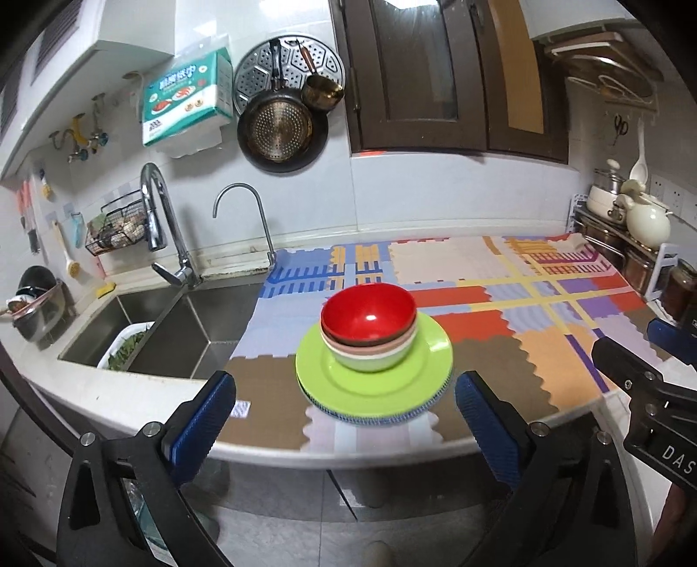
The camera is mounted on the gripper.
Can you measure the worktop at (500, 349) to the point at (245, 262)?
647 millimeters.

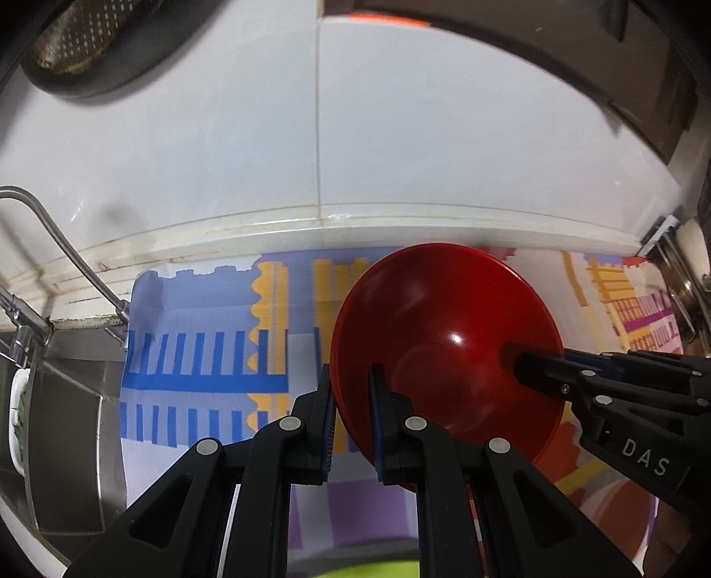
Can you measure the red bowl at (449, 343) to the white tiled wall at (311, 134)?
184 millimeters.

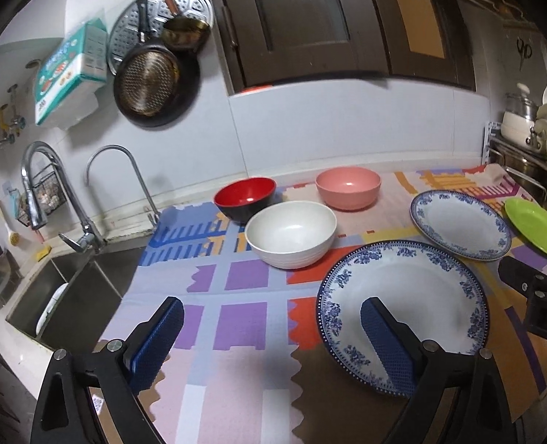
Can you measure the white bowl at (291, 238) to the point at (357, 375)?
223 millimeters.

